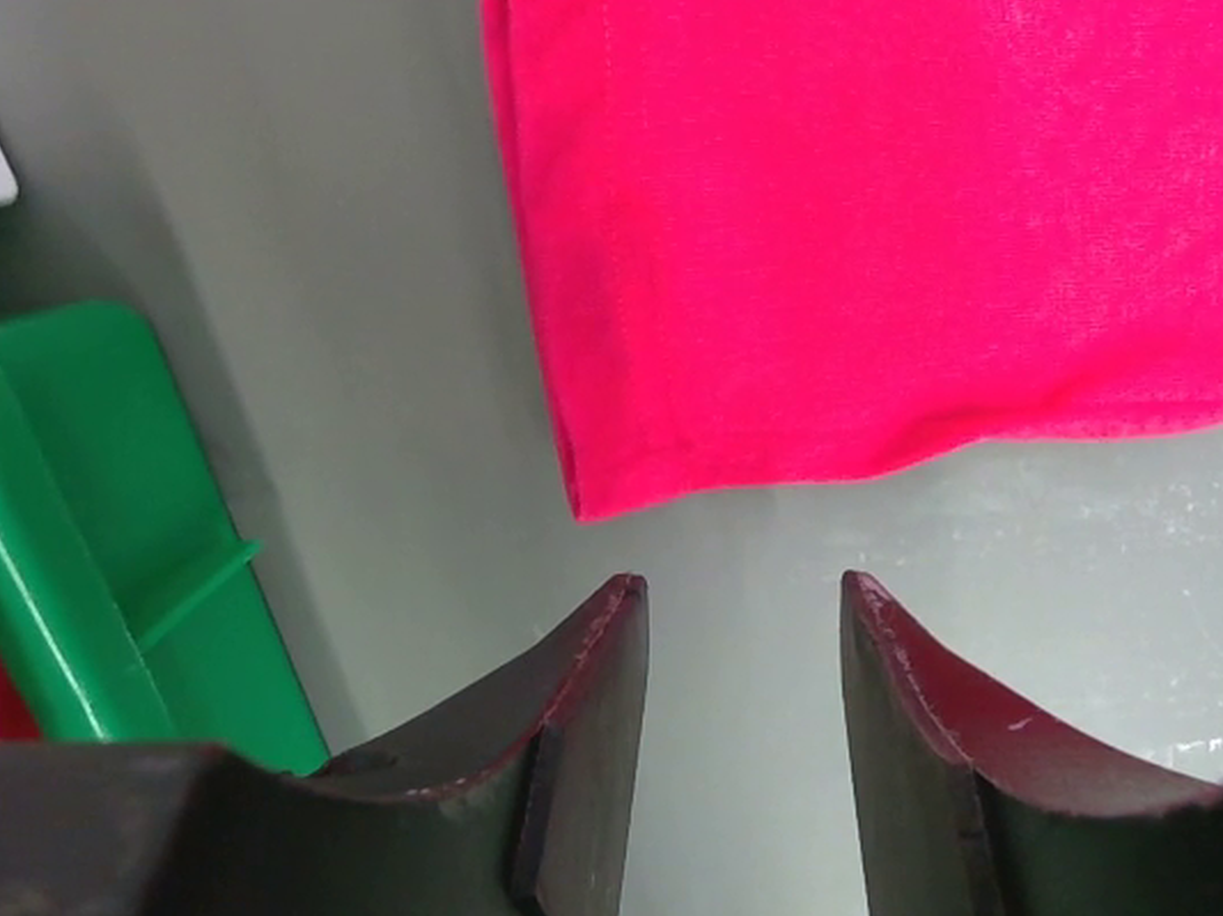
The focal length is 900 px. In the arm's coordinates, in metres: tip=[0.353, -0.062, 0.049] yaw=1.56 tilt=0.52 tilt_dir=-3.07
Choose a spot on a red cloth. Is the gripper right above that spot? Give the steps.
Red cloth: at (873, 198)
Going straight down, the gripper lands at: (749, 519)
Error right in the image ≈ 0.021 m
Error up in the image ≈ 0.062 m
Image right, in the arm's axes = (cos(yaw), sin(yaw)) = (cos(1.56), sin(1.56)) = (0.011, 1.000)
Image up, in the arm's axes = (-sin(yaw), cos(yaw)) = (-1.000, 0.011)
Move = error right · image right + error up · image up = 0.021 · (0.011, 1.000) + 0.062 · (-1.000, 0.011) = (-0.062, 0.022) m
Target = tip + move = (0.353, -0.062) + (-0.062, 0.022) = (0.291, -0.040) m
Length of the move = √((-0.062)² + 0.022²) = 0.066 m
Lined up (within 0.02 m)? 0.066 ≥ 0.02, so no
